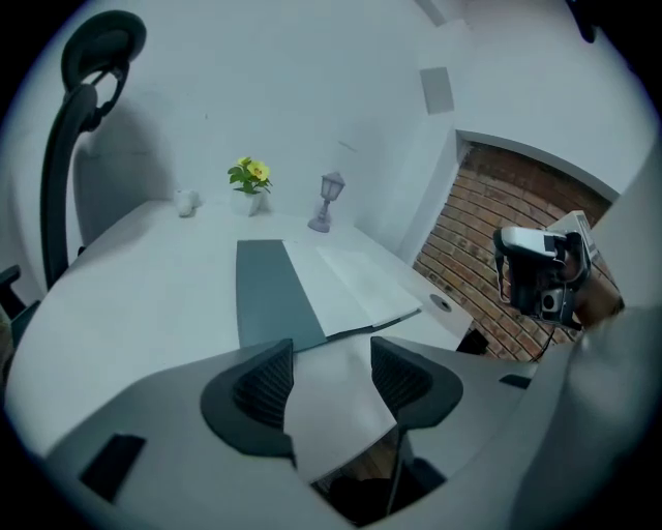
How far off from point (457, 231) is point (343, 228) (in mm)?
582

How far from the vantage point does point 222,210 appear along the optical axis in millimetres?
379

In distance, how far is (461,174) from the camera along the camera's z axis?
0.605m

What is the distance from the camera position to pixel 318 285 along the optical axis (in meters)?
0.226

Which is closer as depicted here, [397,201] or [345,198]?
[345,198]

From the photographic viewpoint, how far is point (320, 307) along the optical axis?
0.189 m

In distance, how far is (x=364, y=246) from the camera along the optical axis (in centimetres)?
50.8

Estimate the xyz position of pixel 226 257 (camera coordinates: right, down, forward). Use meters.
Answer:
(-0.173, -0.010, 0.226)

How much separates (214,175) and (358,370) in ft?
1.847

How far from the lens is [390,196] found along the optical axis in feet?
2.362

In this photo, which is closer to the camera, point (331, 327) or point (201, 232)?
point (331, 327)

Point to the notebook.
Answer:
[309, 290]

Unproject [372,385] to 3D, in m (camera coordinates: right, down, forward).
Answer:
(0.040, 0.120, 0.128)

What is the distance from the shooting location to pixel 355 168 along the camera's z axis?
562 millimetres

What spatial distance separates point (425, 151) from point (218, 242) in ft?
2.874

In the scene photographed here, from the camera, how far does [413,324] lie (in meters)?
0.235

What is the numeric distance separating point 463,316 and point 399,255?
0.490 m
